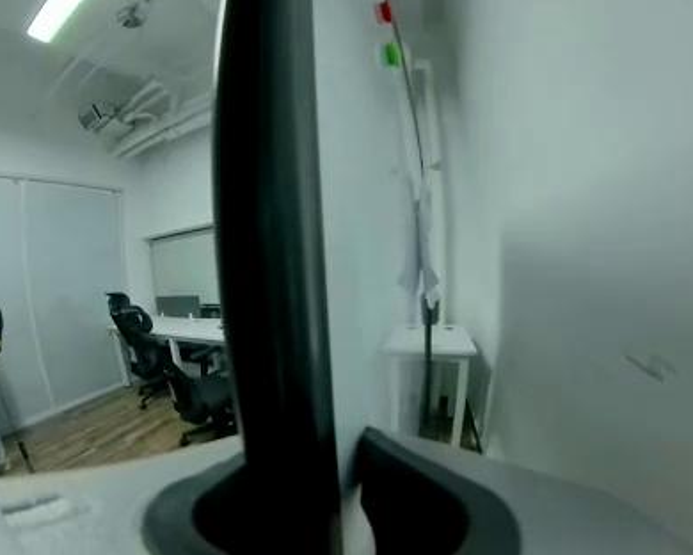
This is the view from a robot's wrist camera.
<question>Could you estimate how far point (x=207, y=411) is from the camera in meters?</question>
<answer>1.45</answer>
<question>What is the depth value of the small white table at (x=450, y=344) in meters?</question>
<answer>1.54</answer>
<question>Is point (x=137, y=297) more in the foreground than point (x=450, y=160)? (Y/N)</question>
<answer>N</answer>
